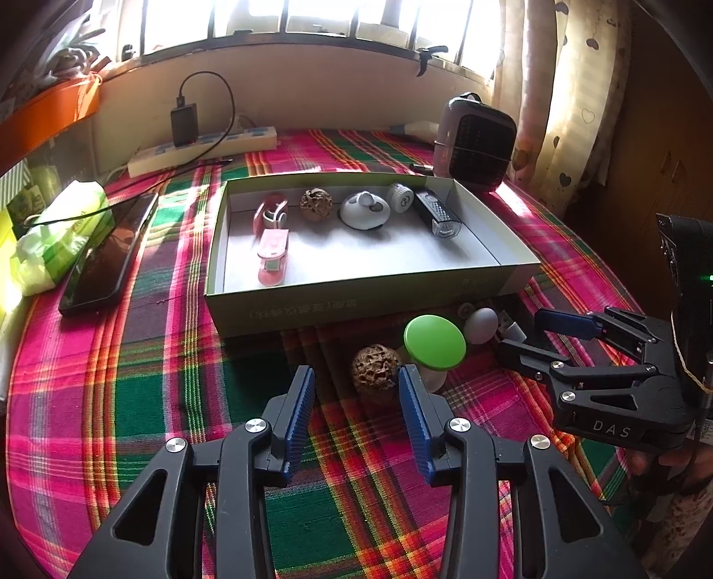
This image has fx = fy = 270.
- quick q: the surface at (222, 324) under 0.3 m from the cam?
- Yes
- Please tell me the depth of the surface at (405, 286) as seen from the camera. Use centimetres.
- 15.4 cm
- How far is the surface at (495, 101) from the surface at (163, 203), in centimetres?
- 66.3 cm
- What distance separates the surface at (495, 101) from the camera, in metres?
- 0.437 m
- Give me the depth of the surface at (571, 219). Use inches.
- 30.8 in
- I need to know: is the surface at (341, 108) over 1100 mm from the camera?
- No
